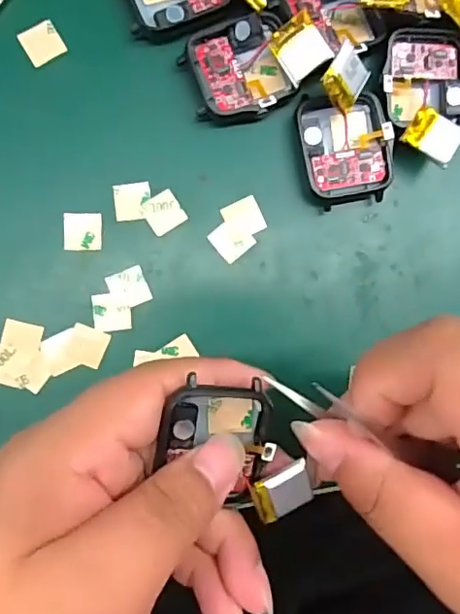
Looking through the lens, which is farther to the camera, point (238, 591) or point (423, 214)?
point (423, 214)

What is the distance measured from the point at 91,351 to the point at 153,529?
3.61 inches

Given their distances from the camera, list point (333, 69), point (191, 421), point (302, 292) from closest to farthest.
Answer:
point (191, 421), point (333, 69), point (302, 292)

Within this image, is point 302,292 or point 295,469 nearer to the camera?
point 295,469

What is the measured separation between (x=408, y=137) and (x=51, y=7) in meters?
0.158

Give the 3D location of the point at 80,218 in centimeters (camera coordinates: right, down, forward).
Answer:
(-6.2, -3.7, 23.0)

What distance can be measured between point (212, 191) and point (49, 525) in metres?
0.142

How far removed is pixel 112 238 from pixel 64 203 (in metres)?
0.025

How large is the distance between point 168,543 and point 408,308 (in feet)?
0.462

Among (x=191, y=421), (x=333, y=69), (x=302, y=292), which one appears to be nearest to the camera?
(x=191, y=421)

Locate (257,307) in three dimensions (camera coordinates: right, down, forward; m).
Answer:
(0.012, 0.000, 0.237)

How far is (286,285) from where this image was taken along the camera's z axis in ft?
0.777

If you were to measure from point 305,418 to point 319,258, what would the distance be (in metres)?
0.083

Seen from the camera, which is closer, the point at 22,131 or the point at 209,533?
the point at 209,533

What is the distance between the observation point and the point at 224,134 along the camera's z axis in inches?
9.18

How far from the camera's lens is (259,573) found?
0.617 ft

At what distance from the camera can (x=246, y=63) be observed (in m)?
0.228

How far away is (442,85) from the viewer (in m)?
0.236

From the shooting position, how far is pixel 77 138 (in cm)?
23.3

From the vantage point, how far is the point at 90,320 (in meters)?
0.230

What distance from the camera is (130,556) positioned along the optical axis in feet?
0.494

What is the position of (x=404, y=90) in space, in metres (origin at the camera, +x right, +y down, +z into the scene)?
(0.074, -0.092, 0.235)

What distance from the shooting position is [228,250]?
9.24 inches
